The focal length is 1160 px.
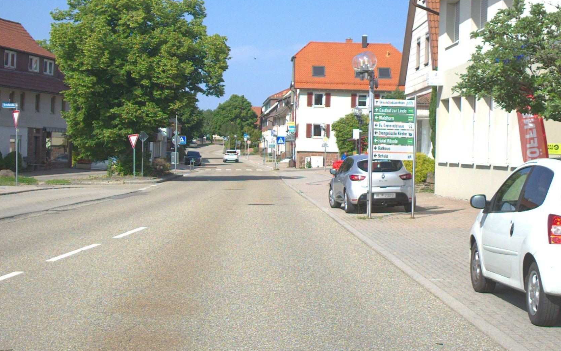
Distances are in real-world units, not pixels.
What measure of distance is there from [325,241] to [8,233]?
6.39 metres

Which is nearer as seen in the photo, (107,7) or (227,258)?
(227,258)

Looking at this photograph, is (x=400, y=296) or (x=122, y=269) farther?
(x=122, y=269)

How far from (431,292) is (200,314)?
3042 millimetres

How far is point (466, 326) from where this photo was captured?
10.4m

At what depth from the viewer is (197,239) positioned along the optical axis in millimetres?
20989

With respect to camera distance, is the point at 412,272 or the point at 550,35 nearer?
the point at 412,272

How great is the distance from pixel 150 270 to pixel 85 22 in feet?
166

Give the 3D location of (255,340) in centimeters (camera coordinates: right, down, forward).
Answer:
(-21, 135, 958)

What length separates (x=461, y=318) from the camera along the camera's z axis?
1094 centimetres

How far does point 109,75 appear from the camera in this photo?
6211 cm

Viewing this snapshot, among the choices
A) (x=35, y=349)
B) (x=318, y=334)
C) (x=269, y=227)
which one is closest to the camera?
(x=35, y=349)

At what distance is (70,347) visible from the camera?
9.33m

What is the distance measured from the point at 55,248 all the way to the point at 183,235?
11.8 ft

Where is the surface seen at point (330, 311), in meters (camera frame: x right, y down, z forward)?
(0.49, 1.33, 11.42)

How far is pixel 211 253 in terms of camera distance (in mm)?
17989

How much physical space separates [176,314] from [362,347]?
2.46 meters

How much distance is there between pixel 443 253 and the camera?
58.9 feet

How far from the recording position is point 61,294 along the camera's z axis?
12.7 m

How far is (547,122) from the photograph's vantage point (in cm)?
2298

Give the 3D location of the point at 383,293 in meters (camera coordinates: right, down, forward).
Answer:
(1.16, 1.31, 13.00)

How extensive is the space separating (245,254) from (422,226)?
7.39m

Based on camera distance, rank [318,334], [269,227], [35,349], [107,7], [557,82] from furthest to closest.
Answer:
[107,7], [269,227], [557,82], [318,334], [35,349]
